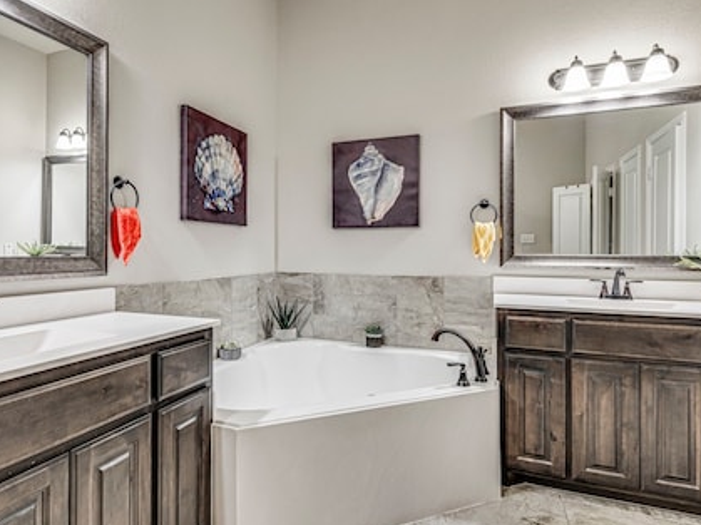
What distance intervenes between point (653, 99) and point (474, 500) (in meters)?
2.28

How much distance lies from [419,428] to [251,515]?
0.81 metres

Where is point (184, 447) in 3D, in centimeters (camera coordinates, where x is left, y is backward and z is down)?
(57, -165, 64)

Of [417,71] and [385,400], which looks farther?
[417,71]

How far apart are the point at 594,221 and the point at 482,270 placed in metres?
0.65

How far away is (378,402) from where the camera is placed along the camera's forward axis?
2.17m

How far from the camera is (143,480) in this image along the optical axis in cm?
146

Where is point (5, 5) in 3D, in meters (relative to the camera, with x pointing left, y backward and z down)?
(1.16, -1.61, -0.86)

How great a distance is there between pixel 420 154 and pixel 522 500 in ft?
6.65

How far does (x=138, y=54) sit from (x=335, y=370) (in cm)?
205

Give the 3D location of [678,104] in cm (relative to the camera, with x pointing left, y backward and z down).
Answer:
(-172, -280, -83)

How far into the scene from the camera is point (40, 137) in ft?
5.73

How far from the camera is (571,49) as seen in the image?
9.71 feet

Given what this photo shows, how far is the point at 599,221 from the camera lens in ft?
9.55

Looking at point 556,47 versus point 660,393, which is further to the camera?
point 556,47

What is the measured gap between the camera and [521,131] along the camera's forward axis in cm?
304

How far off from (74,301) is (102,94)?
0.85 metres

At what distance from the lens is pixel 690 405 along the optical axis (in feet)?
7.47

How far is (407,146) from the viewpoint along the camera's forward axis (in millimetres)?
3229

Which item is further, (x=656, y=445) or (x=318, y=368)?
(x=318, y=368)

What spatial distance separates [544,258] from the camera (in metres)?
2.99
